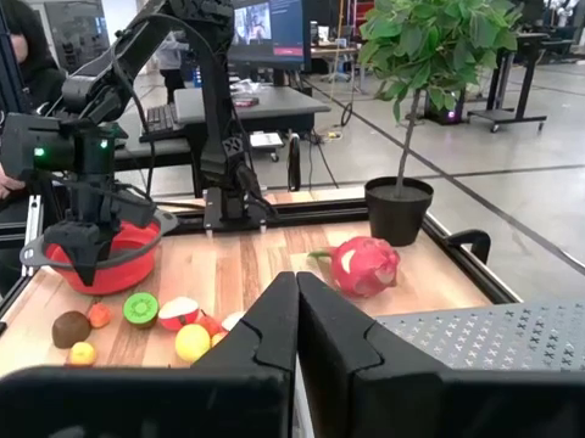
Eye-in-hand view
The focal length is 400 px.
1. Find which of point [276, 198] and point [115, 197] lies farther from the camera. Reply in plain English.
Of the two, point [276, 198] and point [115, 197], the farther is point [276, 198].
2. Is point [439, 94] or is point [404, 335] the farther one from the camera? Reply in plain English.
Between point [439, 94] and point [404, 335], the more distant from the lens is point [439, 94].
3. What distance is point [580, 54] from the camera at? In inches, please. Reply in plain English.
Along the camera's viewing axis, point [580, 54] is 239.6 in out.
4. Would you say point [477, 411] or point [299, 290] is farther from the camera? Reply in plain English.
Comparing how far point [477, 411] and point [299, 290] are from the camera, the farther is point [299, 290].
5. how far is point [115, 197] from point [404, 335] in real life
In inches, please. Reply in plain English.
The Euclidean distance from point [404, 335] to point [115, 197] measures 15.5 in.
6. Between point [276, 198] and point [580, 54], what's the distance? In inches, please. Reply in plain English.
The straight-line distance between point [276, 198] and point [580, 54] is 277.2 in.
7. How far would I have to move to get from point [439, 94] to point [299, 290] in a straight line? In inches, please. Reply in plain English.
distance from point [439, 94] to point [299, 290] is roughly 23.2 in
